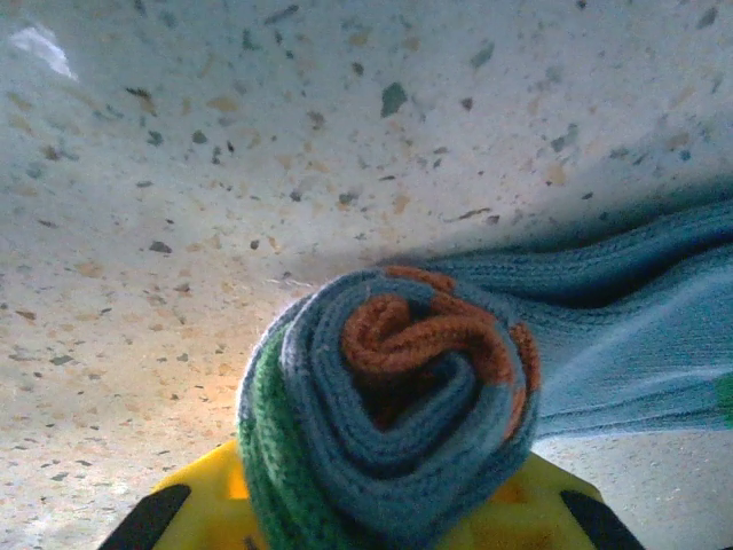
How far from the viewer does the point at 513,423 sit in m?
0.07

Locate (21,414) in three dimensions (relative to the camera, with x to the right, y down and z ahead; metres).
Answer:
(-0.071, 0.029, 0.091)

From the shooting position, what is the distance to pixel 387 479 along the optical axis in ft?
0.20

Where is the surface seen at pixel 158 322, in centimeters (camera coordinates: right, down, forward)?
(-3.7, 0.8, 7.8)

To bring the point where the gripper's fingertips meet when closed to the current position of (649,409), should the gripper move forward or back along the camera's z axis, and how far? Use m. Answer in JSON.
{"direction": "forward", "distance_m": 0.023}

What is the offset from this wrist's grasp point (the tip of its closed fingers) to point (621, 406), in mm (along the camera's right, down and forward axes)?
(64, -1, 20)

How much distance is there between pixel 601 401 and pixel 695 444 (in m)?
0.13

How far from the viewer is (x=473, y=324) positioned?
0.232 ft

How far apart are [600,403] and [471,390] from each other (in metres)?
0.06

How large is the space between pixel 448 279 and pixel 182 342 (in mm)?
50

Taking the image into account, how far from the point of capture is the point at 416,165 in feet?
0.21

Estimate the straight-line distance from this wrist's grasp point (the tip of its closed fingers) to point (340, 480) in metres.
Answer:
0.04

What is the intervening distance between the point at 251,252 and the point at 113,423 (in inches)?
2.40

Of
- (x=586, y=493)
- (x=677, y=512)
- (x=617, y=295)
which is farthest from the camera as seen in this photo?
(x=677, y=512)

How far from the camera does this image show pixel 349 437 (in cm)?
6.3

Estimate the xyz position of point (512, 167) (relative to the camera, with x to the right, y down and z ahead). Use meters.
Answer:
(0.022, -0.016, 0.067)

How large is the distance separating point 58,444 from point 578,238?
0.396 feet

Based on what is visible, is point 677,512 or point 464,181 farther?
point 677,512

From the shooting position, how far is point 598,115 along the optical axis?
63mm

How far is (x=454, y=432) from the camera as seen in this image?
0.07m

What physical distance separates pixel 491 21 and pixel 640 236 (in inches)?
1.94

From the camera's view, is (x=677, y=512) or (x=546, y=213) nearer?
(x=546, y=213)

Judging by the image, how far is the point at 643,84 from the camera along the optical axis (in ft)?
0.20

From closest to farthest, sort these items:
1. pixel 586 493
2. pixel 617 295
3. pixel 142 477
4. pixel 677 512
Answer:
pixel 586 493 → pixel 617 295 → pixel 142 477 → pixel 677 512

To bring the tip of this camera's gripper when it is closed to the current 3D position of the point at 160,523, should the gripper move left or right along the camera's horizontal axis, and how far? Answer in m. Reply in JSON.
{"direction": "left", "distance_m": 0.027}

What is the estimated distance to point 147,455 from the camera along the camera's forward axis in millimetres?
113
